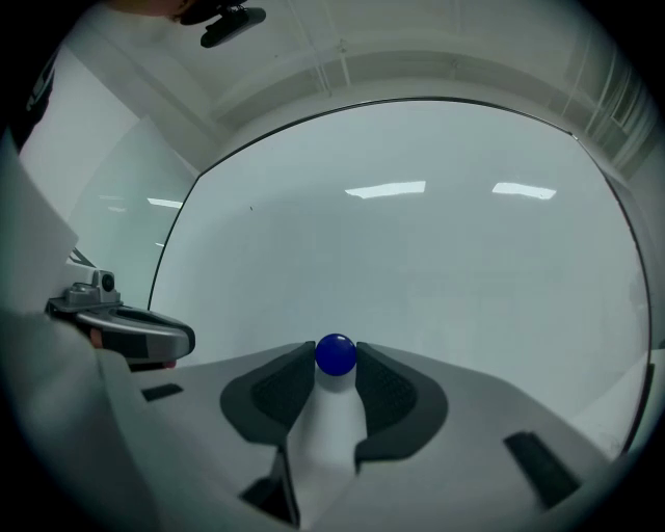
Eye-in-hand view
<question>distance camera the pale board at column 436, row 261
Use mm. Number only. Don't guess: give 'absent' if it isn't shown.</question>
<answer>127</answer>
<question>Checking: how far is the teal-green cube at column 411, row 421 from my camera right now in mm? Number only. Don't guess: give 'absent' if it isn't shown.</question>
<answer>absent</answer>
